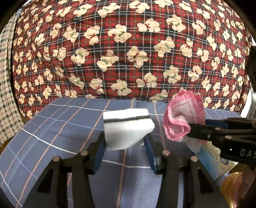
Q: Depth of the spot at pixel (x=139, y=81) from the viewer (cm)? Roughly is fine. Number only.
A: 34
Q: If I'm looking through this camera, how far away is the spot at pixel (x=170, y=85) (cm)? Roughly is fine. Number only.
A: 34
Q: Which is further into the scene, the red bear-print quilt located at (x=128, y=52) or the blue checked sheet located at (x=47, y=127)?
A: red bear-print quilt
Q: How long would a straight line from the spot at pixel (x=54, y=51) to the sponge located at (x=128, y=127) be (cm)? Roughly is fine. Number only.
A: 43
Q: Where along the depth axis is the spot at pixel (x=185, y=108), counting from the camera (cm)? Roughly is fine. Number only.
A: 10
Q: How much farther than the sponge located at (x=128, y=127) is the spot at pixel (x=95, y=124) from the camera (cm)? Roughly is fine. Number only.
A: 16
